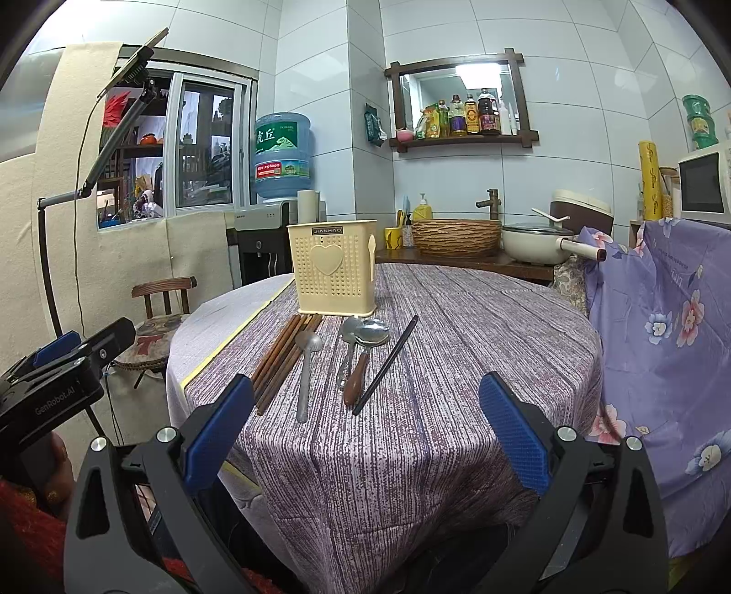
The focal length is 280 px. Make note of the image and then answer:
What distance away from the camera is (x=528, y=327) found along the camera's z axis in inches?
14.52

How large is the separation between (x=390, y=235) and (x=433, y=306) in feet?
2.94

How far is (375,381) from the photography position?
268mm

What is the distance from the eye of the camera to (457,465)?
0.573ft

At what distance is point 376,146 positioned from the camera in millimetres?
1246

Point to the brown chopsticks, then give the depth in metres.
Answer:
(286, 363), 0.307 metres

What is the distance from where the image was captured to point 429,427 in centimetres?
20.0

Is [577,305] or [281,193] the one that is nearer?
[577,305]

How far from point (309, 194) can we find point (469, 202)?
0.77 meters

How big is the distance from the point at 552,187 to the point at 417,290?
1023 millimetres

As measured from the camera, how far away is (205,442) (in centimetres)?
6.6

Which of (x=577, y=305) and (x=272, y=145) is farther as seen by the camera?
(x=272, y=145)

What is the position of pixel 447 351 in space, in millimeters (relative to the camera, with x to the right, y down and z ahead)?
(98, 68, 324)

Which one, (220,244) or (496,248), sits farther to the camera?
(220,244)

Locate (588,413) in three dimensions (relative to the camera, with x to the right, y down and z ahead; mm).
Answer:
(330, 177, 292)

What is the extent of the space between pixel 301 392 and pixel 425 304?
0.998 ft

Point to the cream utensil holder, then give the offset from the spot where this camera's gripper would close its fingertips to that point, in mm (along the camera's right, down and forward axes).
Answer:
(331, 270), offset (-57, -75, 316)

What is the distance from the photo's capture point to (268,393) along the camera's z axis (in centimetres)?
25.1

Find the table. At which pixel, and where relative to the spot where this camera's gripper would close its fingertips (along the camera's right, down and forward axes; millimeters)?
(456, 320), offset (139, 3, 290)

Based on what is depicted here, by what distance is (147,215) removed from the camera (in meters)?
0.90

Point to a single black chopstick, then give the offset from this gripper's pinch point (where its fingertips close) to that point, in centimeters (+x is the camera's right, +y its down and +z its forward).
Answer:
(385, 366), offset (2.0, 4.0, 16.5)
